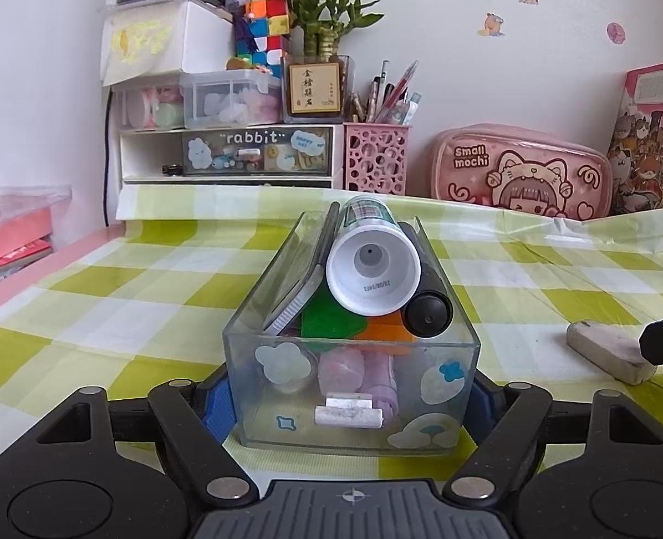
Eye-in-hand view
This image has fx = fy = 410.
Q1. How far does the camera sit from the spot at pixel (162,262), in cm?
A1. 30.0 cm

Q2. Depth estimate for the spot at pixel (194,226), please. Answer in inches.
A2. 14.8 in

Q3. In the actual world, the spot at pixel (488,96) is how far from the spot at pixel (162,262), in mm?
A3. 431 mm

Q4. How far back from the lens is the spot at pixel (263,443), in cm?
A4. 12.7 cm

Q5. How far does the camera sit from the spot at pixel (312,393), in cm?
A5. 11.7 cm

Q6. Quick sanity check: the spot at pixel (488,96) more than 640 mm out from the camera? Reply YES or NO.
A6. NO

